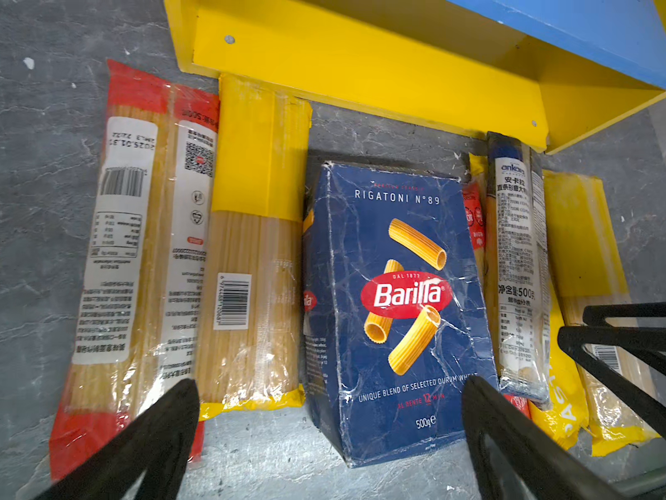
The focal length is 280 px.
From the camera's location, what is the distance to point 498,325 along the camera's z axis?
0.875 feet

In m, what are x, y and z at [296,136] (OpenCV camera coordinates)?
(-0.034, -0.101, 0.262)

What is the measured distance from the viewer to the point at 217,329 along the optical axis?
0.202 meters

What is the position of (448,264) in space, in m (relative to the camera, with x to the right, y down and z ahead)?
(0.102, 0.011, 0.245)

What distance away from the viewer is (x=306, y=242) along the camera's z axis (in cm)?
22.8

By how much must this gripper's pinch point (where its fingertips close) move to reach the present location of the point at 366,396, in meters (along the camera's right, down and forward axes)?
(0.024, 0.046, 0.100)

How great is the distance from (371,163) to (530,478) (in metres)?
0.284

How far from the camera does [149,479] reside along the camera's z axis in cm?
7.9

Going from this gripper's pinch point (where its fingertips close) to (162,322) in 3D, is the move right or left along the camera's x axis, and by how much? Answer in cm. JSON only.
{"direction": "left", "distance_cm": 11.7}

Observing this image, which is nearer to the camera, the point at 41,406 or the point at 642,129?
the point at 41,406

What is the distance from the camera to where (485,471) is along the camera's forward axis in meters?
0.085

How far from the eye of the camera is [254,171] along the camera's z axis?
0.237 meters

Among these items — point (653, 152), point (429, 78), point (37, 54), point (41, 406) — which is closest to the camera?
point (41, 406)

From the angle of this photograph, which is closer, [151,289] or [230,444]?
[151,289]

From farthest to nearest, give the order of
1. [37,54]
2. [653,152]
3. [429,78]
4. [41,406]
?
[653,152] → [429,78] → [37,54] → [41,406]

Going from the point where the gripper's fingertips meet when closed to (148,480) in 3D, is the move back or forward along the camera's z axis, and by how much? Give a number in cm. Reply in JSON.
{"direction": "back", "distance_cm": 1.7}

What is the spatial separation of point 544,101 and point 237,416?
0.559 m

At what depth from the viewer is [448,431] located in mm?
210

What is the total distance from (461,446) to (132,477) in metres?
0.310

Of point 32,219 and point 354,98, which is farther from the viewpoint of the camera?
point 354,98

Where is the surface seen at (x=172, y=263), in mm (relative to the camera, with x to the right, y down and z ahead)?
(-116, 9, 203)

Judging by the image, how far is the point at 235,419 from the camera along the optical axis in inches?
8.88

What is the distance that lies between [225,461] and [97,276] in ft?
0.514

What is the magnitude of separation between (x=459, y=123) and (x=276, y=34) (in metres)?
0.241

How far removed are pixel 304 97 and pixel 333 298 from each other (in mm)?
213

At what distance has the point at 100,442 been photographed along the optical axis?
0.175 meters

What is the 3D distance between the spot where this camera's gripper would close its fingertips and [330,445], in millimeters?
184
